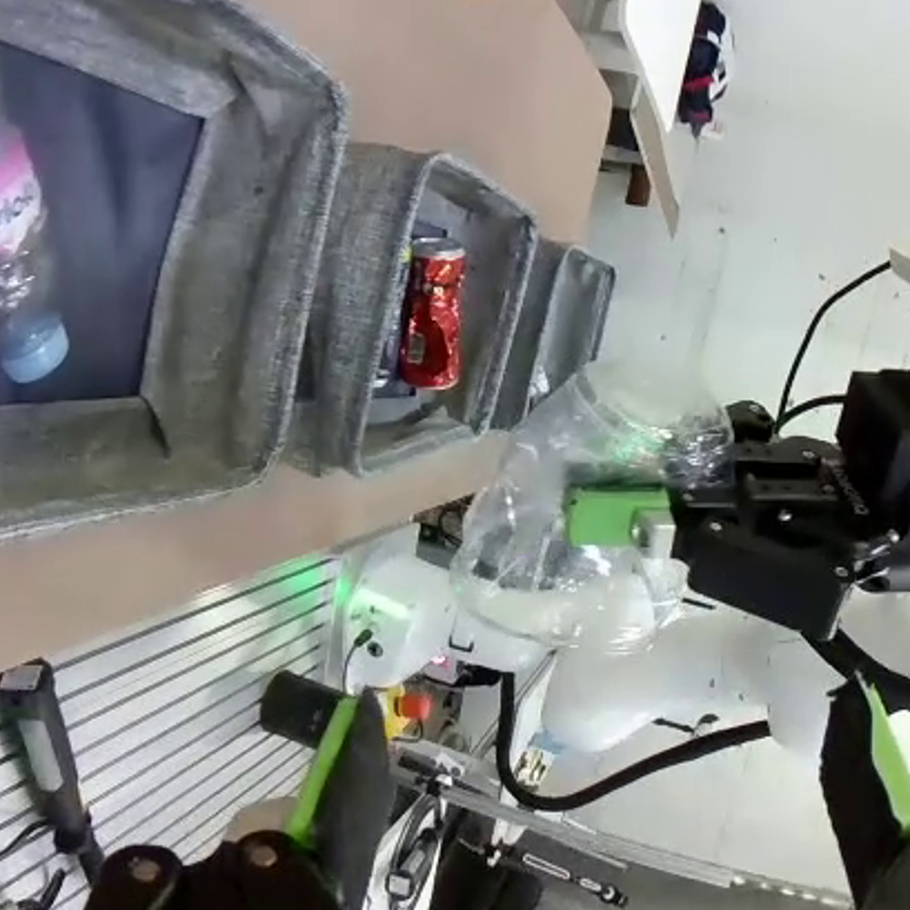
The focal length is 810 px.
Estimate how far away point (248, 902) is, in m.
0.09
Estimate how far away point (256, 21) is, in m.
0.28
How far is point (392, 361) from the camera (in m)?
0.68
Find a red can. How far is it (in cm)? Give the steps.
Pixel: (430, 363)
Endpoints: (428, 388), (437, 239)
Span in the image = √((437 − 428)² + (388 − 239)²) = 149 px
True span ≈ 12.9 cm
Distance from the camera = focal length × true span / span in the image = 810 × 12.9 / 149 = 70.1 cm
